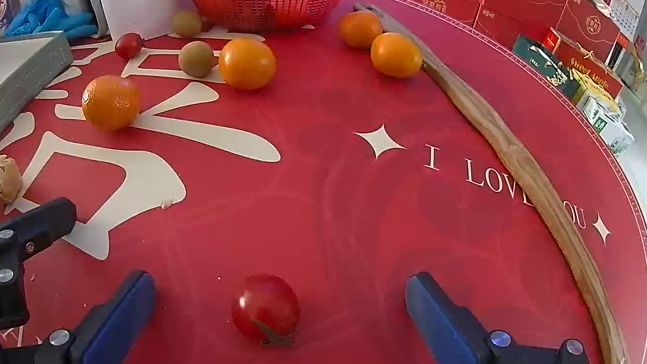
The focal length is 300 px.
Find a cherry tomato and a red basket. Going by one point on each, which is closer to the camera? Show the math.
Cherry tomato: at (265, 310), depth ≈ 9.3 cm
Red basket: at (235, 7), depth ≈ 20.9 cm
Depths: 9.3 < 20.9
Answer: cherry tomato
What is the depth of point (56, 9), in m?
0.22
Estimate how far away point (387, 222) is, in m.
0.13
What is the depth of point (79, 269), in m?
0.12
